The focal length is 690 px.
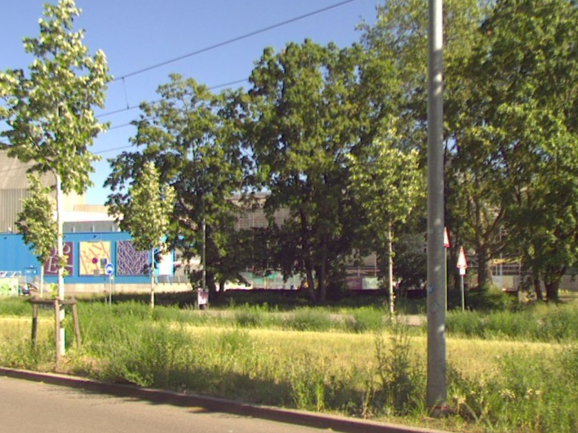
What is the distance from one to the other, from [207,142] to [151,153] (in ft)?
12.4

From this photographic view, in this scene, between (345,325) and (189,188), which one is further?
(189,188)

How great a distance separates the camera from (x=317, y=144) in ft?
134

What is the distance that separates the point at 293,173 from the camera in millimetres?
40606

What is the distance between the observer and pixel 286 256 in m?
43.9

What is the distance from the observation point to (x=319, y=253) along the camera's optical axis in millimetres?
40782

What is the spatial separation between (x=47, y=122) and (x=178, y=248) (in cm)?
3179

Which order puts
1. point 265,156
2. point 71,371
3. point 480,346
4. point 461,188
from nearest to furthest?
point 71,371 → point 480,346 → point 265,156 → point 461,188

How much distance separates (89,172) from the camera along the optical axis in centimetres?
1193

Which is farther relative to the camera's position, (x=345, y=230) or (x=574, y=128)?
(x=345, y=230)

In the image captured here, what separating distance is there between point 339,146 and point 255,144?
192 inches

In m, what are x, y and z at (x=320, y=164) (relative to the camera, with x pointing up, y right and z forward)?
(2.70, 1.62, 37.05)

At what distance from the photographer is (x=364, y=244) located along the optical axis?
3921 centimetres

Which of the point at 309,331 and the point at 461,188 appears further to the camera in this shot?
the point at 461,188

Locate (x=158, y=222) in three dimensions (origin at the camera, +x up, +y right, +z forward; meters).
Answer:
(-0.22, -5.00, 25.95)

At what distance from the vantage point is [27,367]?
33.0 feet

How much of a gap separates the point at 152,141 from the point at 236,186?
5.94 metres

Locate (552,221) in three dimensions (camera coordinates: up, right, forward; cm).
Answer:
(-29, 1384, 3707)

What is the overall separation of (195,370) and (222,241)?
31.2 meters

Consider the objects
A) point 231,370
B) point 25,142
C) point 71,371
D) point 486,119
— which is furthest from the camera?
point 486,119

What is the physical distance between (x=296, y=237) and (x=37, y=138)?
35.2 m

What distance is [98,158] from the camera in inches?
476

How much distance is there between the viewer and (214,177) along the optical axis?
40186mm
